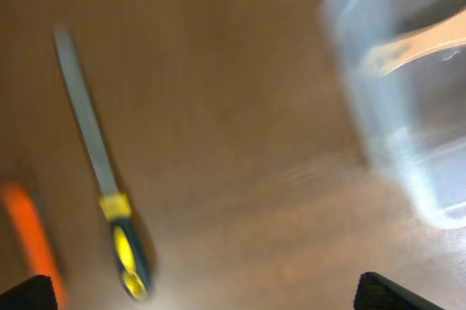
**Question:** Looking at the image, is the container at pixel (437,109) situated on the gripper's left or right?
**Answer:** right

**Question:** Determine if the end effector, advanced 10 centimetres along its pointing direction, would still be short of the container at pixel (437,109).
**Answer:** yes

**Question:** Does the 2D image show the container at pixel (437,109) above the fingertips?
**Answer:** yes

